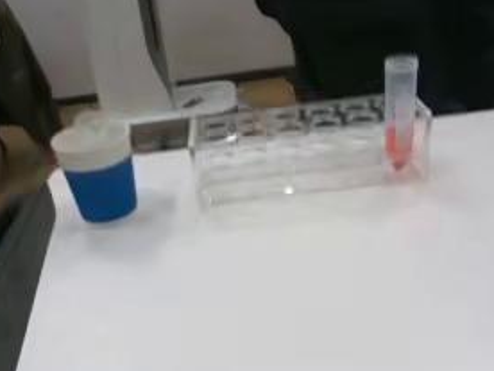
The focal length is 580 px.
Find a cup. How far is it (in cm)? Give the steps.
Position in the image: (92, 146)
Edges: (88, 123), (104, 221)
Size in pixels = √((104 - 88)² + (221 - 123)²) = 99 px
True size ≈ 10.1 cm
Depth = focal length · true size / size in pixels = 580 · 10.1 / 99 = 59.2 cm
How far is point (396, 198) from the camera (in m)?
0.56
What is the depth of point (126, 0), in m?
2.02
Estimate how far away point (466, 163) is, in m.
0.61
